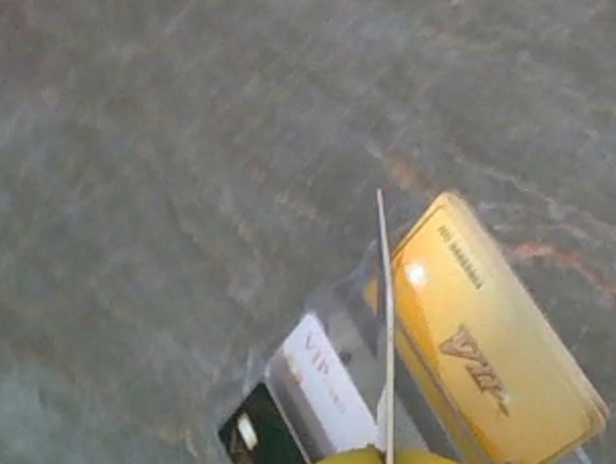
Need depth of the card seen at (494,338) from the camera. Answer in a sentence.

The camera is separated from the card seen at (494,338) by 25.4 centimeters.

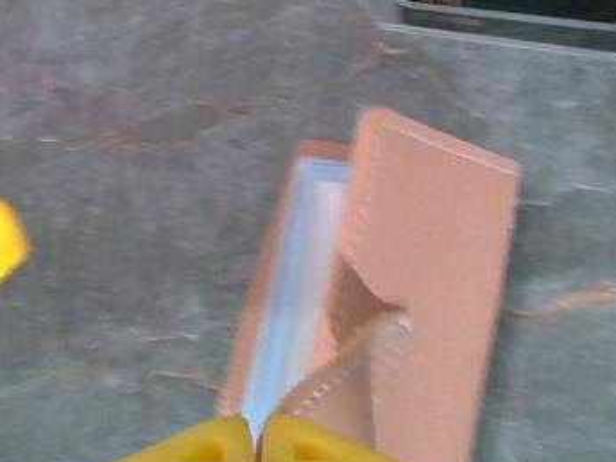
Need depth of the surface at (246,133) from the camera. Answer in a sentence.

The camera is separated from the surface at (246,133) by 26.4 centimeters.

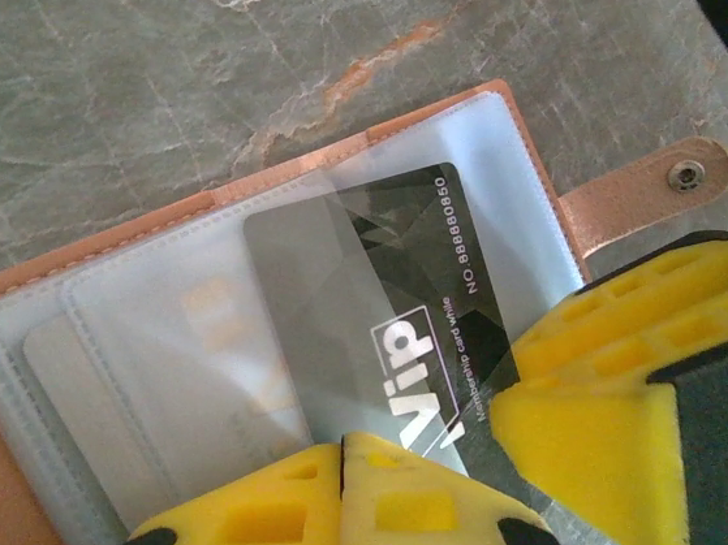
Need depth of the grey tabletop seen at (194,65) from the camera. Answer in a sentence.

The camera is separated from the grey tabletop seen at (194,65) by 10.7 centimeters.

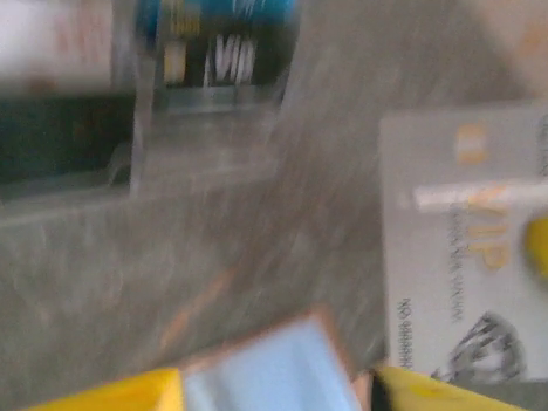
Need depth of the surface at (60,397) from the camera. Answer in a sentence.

The camera is separated from the surface at (60,397) by 17.3 centimeters.

